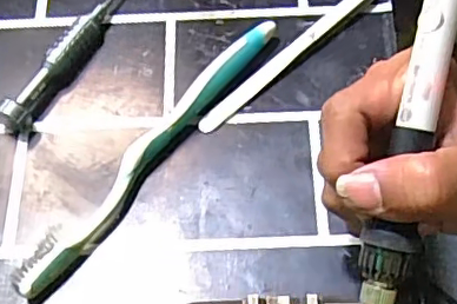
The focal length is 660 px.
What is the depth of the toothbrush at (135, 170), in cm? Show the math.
Edge pixels: (275, 24), (18, 294)
Physical size across the line of sight ~ 18.5 cm
Size in the image = sqrt((275 - 18)**2 + (294 - 24)**2) = 373 px
Depth = focal length * physical size / size in the image = 660 * 18.5 / 373 = 32.7 cm
